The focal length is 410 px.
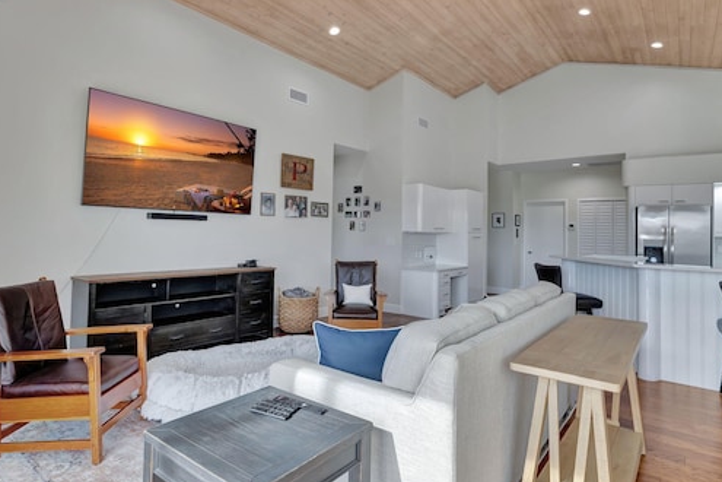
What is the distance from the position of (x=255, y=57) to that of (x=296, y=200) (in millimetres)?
1883

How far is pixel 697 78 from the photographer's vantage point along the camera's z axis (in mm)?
5940

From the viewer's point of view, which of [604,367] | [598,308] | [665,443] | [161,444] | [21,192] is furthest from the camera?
[598,308]

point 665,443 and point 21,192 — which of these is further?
point 21,192

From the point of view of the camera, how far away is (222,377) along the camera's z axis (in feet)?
9.43

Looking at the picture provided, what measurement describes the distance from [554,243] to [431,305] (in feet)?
12.6

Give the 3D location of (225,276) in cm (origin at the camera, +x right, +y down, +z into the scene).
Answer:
(-152, 40, 455)

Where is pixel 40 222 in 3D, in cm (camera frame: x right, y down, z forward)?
(-277, -15, 353)

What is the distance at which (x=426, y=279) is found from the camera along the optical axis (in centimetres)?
628

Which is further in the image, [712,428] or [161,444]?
[712,428]

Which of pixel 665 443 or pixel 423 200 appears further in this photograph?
pixel 423 200

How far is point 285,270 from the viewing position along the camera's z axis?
560 centimetres

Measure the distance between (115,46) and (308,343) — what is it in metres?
3.47

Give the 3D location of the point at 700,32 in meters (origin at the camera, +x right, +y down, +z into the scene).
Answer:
(4.11, -2.50, 4.96)

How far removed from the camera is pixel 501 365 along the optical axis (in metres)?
1.70

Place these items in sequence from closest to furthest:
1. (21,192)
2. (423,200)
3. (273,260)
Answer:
(21,192), (273,260), (423,200)

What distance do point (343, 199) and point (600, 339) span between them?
18.7ft

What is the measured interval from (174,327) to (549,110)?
6.77m

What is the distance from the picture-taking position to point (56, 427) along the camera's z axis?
8.36 feet

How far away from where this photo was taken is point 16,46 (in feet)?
11.2

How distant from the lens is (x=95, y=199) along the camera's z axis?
3.84m

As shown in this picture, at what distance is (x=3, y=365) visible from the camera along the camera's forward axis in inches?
87.3

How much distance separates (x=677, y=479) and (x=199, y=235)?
4.56 meters
